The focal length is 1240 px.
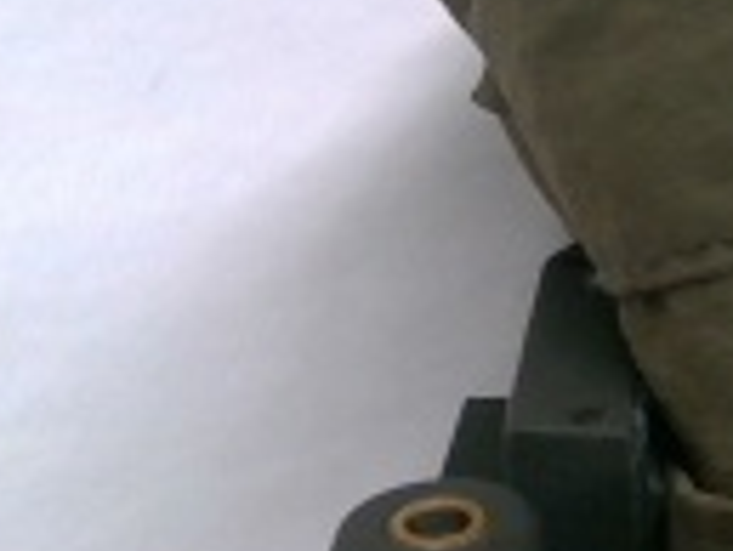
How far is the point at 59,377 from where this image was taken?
13.8 cm

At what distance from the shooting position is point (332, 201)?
154 mm

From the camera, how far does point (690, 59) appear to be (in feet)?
0.256

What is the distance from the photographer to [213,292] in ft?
0.478

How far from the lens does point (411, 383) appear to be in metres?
0.145

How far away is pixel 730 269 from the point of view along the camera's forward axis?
0.078 metres

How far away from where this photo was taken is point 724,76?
0.077 m

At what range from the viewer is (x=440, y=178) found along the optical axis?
0.518 ft

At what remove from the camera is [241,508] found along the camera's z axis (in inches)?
5.35
